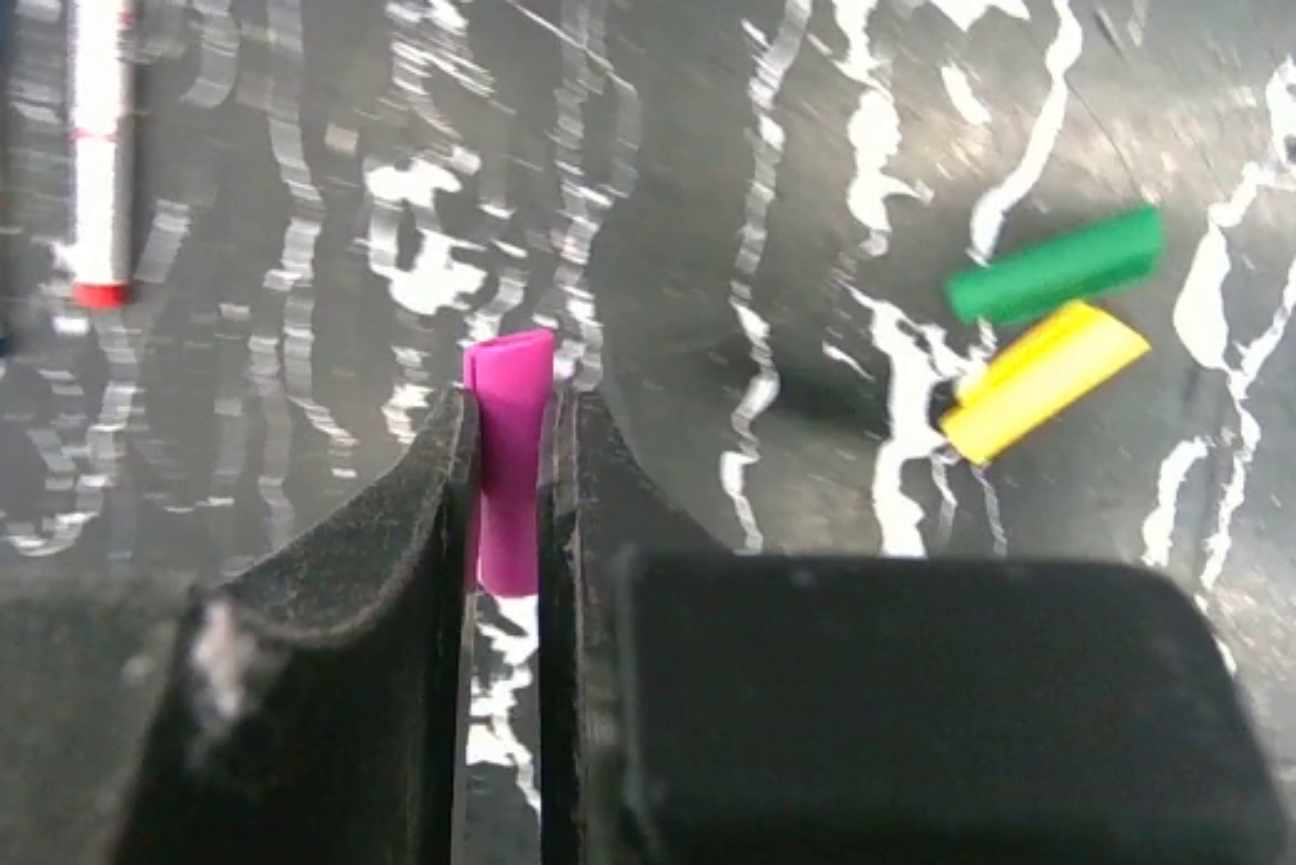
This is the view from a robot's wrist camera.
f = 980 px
If this photo were rotated 180 degrees, would the purple cap at pixel (509, 367) end up to the left or right of the yellow cap at pixel (1080, 347)?
=> right
Would a gripper moving from the yellow cap at pixel (1080, 347) to the purple cap at pixel (509, 367) need to go rightward in the frame?
=> no
